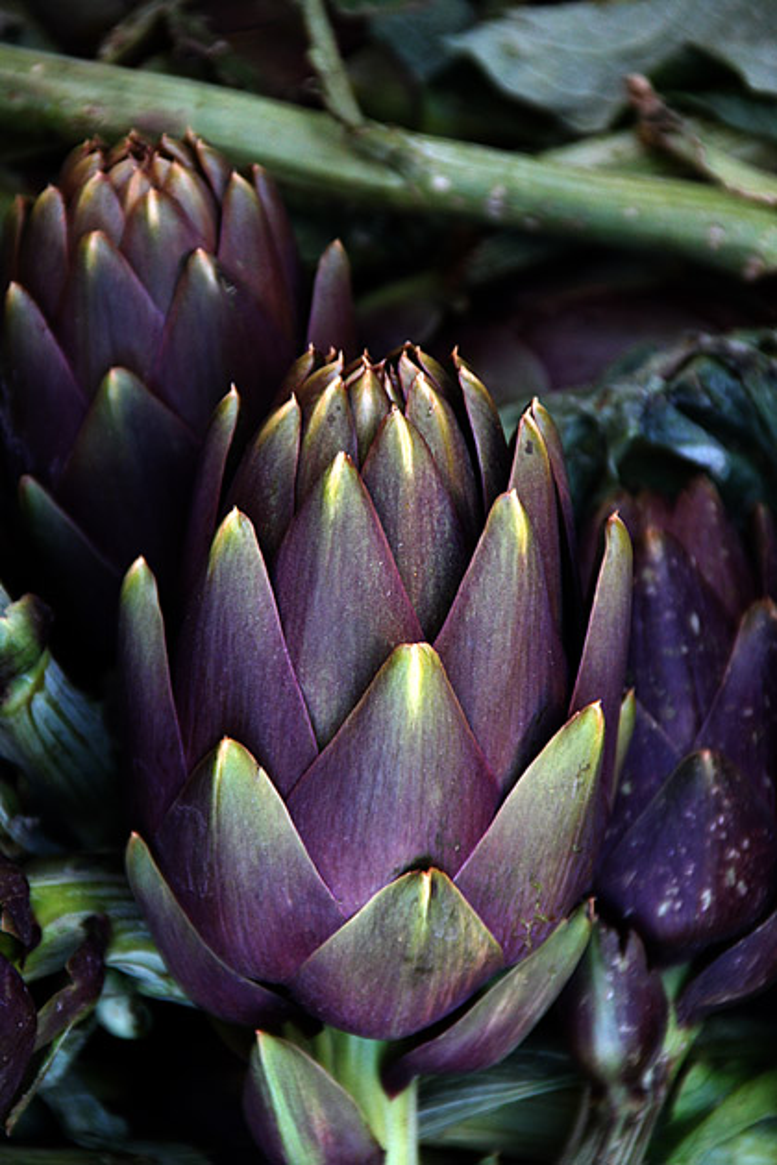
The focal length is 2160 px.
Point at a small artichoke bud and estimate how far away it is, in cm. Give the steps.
Location: (615, 1010)
Edge pixels: (613, 929), (618, 1086)
Span in pixels = sqrt((618 - 613)^2 + (1086 - 929)^2) = 157 px
Real span: about 2.5 cm
Depth = focal length * real span / span in pixels = 2160 * 2.5 / 157 = 34.4 cm
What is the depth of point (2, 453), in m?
0.377
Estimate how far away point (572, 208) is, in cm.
45.6
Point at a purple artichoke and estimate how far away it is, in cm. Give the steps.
Location: (376, 720)
Edge pixels: (337, 1158), (409, 348)
Span in pixels = sqrt((409 - 337)^2 + (1158 - 348)^2) = 813 px
Real span: about 11.6 cm
Depth = focal length * real span / span in pixels = 2160 * 11.6 / 813 = 30.8 cm
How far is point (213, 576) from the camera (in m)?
0.308
